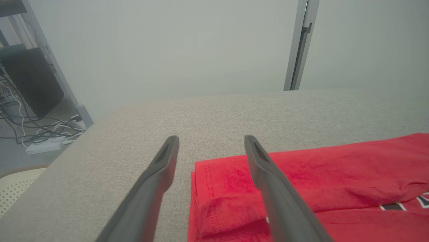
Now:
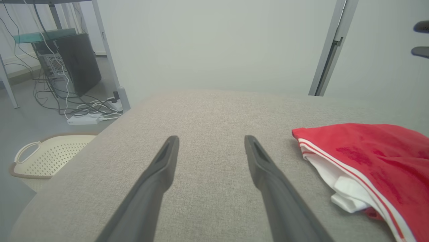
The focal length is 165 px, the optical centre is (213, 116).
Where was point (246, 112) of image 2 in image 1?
[216, 125]
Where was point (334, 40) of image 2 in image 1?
[303, 27]
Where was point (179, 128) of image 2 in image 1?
[130, 161]
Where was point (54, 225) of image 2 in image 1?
out of view
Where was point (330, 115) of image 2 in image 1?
[312, 115]
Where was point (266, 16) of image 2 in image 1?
[230, 8]
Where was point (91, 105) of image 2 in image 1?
[52, 127]
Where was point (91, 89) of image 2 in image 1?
[52, 109]
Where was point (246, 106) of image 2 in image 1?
[216, 116]
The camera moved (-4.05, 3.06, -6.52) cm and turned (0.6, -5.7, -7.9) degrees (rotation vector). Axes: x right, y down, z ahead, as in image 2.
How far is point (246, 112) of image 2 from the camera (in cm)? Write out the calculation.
Match in image 1: (216, 125)
Lens distortion: small
Corrected for the turn = (216, 125) rotated by (-0.6, 5.7, 7.9) degrees = (231, 128)
Parallax in y = 128 - 112 = 16 px
Pixels from centre = 128 - 116 = 12 px
Depth = (focal length · move down - pixels from centre · move ahead) / parallax = (165 · 3.06 - 12 · (-6.52)) / 16 = (504.9 - (-78.24)) / 16 = 583.14 / 16 = 36.4 cm
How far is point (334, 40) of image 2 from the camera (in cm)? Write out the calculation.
Match in image 1: (303, 27)
Lens distortion: small
Corrected for the turn = (303, 27) rotated by (-0.6, 5.7, 7.9) degrees = (337, 39)
Parallax in x = 337 - 334 = 3 px, too small to triangulate
Depth by eye ≈ 62.3 cm
